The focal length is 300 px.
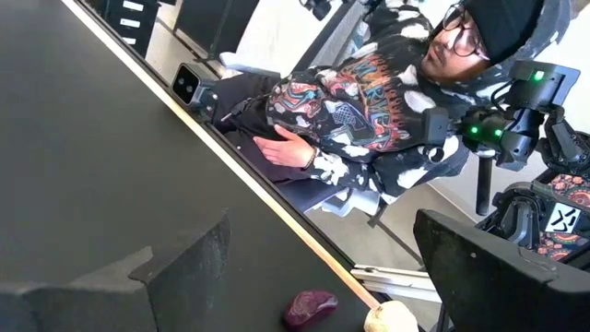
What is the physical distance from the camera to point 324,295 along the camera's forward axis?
0.865ft

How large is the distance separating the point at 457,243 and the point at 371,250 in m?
1.886

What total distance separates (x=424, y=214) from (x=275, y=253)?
0.730 feet

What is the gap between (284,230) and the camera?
33.5cm

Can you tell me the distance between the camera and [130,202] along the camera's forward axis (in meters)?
0.254

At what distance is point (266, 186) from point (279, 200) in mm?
25

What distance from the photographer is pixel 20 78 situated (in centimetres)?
29.2

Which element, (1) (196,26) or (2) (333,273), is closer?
(2) (333,273)

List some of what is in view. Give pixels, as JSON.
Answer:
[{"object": "person", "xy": [370, 101]}]

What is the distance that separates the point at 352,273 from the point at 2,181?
1.049 ft

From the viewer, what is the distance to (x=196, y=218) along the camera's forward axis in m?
0.281

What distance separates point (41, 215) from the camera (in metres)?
0.209

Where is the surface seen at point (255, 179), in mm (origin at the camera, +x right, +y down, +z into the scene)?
(-53, 13, 377)

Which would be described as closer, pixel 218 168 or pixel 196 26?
pixel 218 168

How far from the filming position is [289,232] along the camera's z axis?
335mm

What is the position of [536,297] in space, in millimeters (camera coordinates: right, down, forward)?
(47, 25, 59)

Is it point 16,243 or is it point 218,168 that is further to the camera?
point 218,168

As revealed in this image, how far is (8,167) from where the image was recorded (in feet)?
0.726
